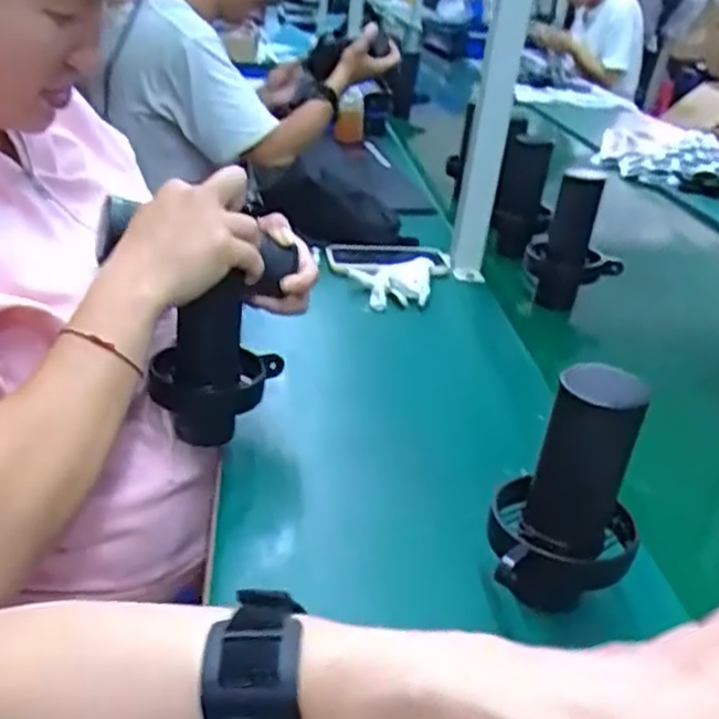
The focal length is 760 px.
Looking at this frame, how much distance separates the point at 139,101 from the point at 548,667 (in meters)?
1.40

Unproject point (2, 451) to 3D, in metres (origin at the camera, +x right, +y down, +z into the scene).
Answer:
(-0.230, 0.059, 0.468)

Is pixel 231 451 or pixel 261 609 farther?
pixel 231 451

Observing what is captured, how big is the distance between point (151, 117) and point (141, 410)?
3.263 ft

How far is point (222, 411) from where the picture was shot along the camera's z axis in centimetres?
61.1

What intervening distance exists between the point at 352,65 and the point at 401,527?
0.95m

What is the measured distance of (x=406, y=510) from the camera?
1.15m

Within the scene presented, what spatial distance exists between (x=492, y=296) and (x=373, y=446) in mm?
274

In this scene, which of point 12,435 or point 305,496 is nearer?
point 12,435

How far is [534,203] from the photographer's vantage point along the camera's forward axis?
120.3cm

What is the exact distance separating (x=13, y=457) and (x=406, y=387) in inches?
27.59

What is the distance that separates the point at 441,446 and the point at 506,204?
366mm

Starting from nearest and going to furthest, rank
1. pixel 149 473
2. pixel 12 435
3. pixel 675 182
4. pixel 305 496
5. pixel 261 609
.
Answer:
1. pixel 261 609
2. pixel 12 435
3. pixel 149 473
4. pixel 305 496
5. pixel 675 182

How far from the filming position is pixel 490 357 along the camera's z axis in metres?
1.12

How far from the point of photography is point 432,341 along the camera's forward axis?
3.553ft

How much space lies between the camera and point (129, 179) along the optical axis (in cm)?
81.7

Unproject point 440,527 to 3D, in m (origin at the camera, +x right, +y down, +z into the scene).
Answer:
(0.122, 0.257, 1.158)

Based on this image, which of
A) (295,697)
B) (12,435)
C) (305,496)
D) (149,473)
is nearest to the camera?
(295,697)

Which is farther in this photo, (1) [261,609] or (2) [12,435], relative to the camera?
(2) [12,435]

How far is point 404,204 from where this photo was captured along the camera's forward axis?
53.75 inches

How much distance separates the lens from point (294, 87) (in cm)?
163.9

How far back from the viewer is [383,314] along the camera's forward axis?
102.4 cm

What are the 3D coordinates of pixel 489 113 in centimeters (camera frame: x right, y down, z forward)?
(17.3, -33.0, 109.0)
